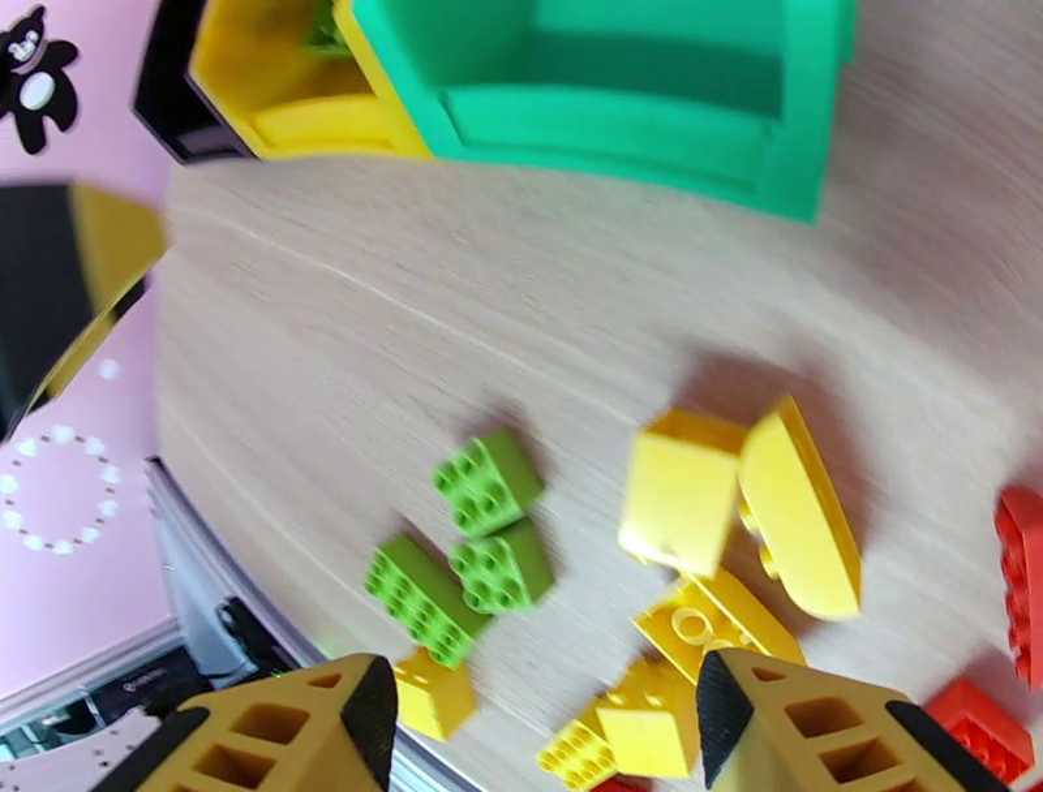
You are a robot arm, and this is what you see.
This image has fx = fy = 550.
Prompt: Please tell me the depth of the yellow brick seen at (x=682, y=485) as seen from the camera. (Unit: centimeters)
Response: Somewhere near 14.9 centimeters.

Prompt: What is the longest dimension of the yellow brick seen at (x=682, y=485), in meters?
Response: 0.045 meters, roughly.

